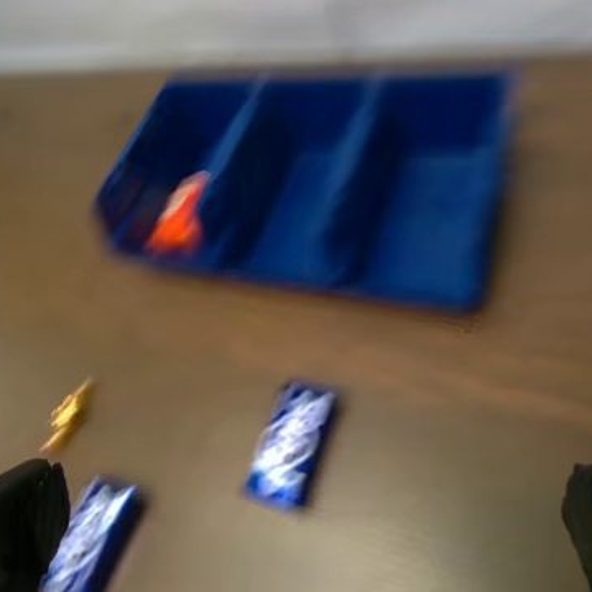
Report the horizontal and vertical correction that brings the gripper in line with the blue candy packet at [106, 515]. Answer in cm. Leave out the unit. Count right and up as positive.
-14.3, -21.3
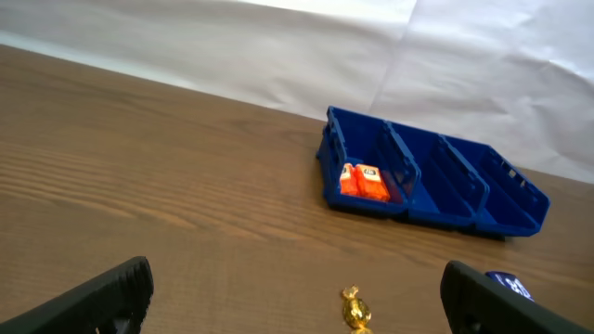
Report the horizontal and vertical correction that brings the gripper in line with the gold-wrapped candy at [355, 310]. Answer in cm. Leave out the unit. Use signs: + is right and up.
+5.1, -16.0
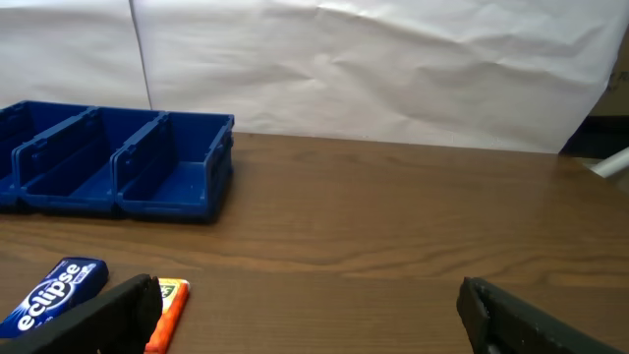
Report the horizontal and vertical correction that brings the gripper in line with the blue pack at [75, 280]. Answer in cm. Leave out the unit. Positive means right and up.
-20.1, -12.6
